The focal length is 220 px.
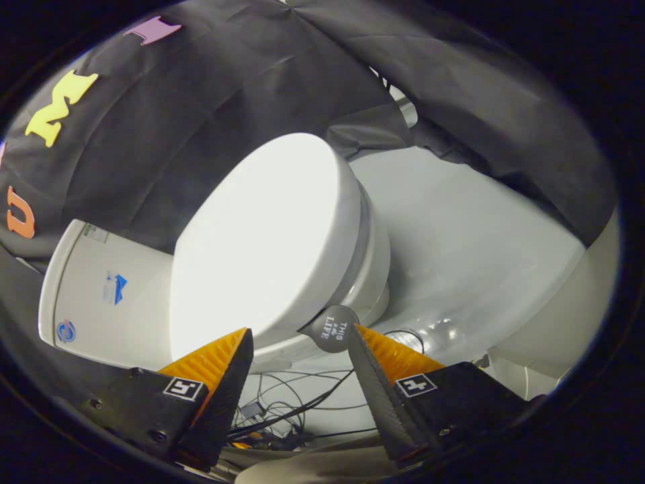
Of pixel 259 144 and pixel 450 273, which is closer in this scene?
pixel 450 273

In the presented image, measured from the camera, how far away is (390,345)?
11.4 cm

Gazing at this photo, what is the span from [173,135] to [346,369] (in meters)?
1.137

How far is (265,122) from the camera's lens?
0.805 metres

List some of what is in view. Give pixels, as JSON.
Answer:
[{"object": "closed toilet lid", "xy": [262, 235]}]

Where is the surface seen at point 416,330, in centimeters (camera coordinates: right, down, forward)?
(24.2, 24.9, 46.1)

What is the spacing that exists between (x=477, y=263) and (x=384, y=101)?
0.766 meters

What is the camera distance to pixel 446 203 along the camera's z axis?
58.4cm

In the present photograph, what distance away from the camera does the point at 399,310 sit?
1.690 ft

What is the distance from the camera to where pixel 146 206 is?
2.449 feet

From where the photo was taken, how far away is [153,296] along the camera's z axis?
1.160 feet

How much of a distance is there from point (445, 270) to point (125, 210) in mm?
1273

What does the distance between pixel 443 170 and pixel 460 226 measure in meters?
0.265

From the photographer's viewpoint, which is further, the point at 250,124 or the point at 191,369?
the point at 250,124

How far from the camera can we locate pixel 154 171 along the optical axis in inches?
26.38

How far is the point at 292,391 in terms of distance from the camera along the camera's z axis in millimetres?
525

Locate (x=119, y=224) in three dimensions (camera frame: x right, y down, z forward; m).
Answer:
(-0.979, -0.104, 0.698)
